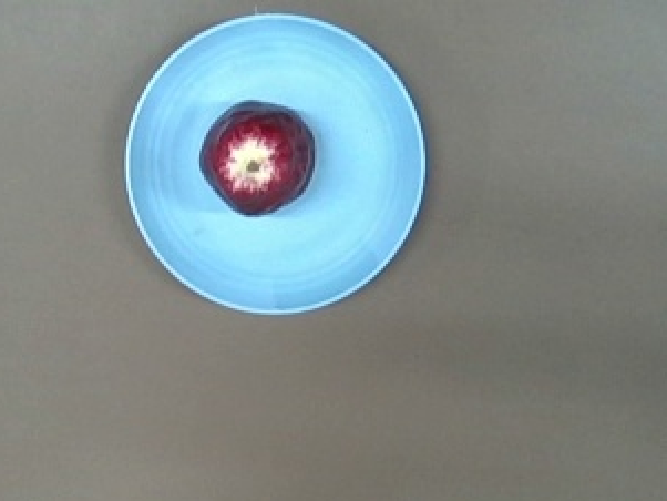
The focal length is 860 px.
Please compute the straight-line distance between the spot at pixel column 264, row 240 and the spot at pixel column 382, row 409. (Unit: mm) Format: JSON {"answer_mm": 153}
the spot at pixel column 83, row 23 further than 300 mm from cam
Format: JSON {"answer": true}
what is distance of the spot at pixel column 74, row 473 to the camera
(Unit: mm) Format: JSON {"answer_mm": 630}
